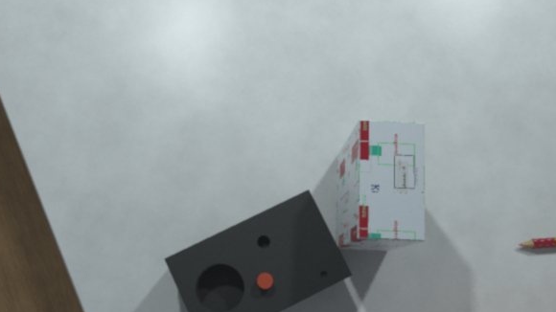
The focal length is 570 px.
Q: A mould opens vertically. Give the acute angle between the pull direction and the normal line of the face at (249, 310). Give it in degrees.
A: 0°.
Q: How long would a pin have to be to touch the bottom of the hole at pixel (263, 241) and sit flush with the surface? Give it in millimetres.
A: 8 mm.
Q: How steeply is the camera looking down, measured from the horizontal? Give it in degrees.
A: 77°.
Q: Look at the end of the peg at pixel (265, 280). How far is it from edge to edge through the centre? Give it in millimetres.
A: 14 mm.
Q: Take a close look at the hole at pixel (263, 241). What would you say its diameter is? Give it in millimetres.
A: 12 mm.
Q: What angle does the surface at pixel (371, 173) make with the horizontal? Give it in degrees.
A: 0°.
